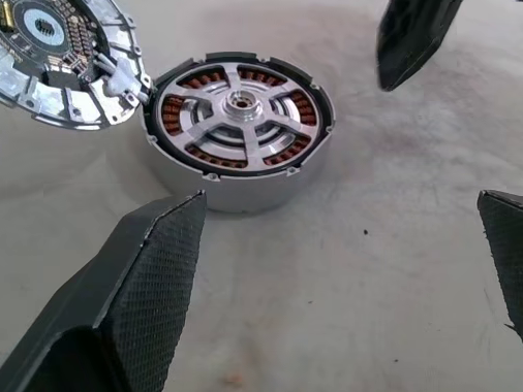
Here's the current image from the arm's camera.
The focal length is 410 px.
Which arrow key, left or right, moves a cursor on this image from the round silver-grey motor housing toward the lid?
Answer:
left
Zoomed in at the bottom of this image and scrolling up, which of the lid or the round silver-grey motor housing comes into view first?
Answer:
the round silver-grey motor housing
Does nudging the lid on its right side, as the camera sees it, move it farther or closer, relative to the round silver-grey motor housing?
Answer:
farther
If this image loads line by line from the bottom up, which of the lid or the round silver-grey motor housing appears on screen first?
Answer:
the round silver-grey motor housing
